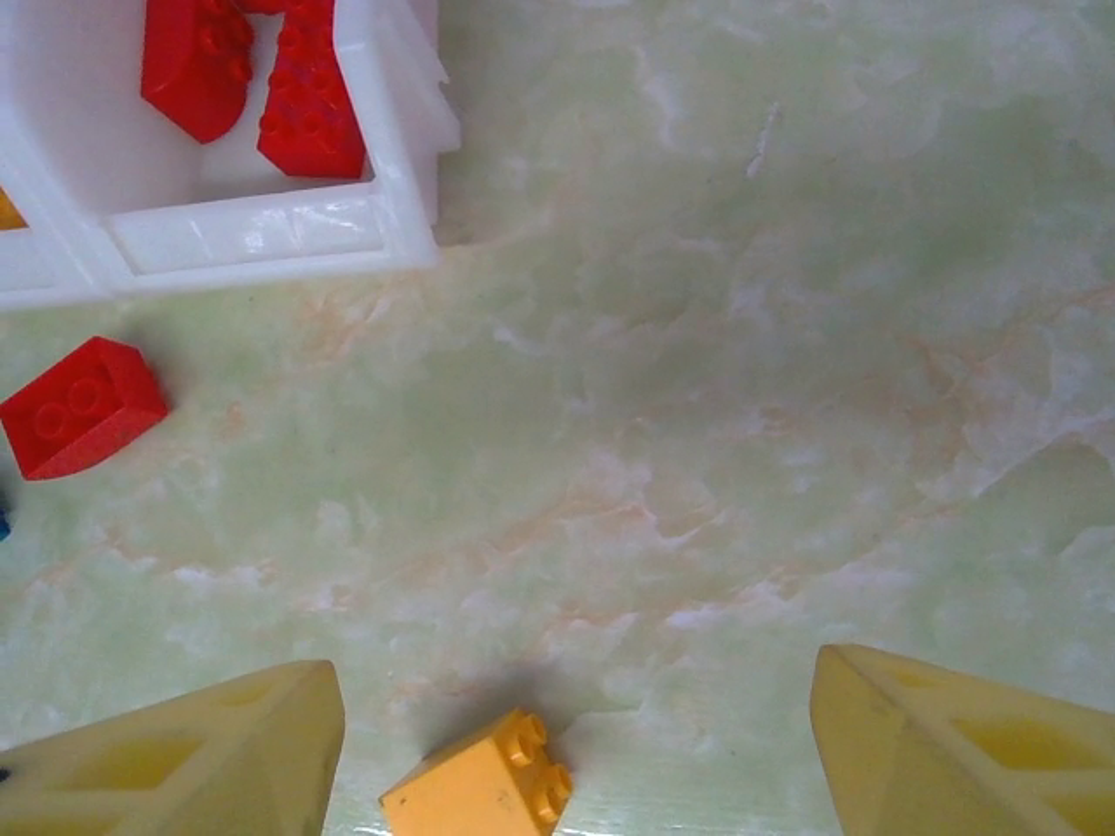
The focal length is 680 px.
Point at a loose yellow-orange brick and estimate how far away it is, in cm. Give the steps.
Position in the image: (479, 788)
Edges: (412, 773), (568, 773)
Apparent size = 568 - 412 = 156 px
Real size ≈ 4.5 cm
Depth = focal length · real size / apparent size = 680 · 4.5 / 156 = 19.6 cm
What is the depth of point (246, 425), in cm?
24.9
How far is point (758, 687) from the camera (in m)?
0.202
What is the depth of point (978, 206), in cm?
21.0
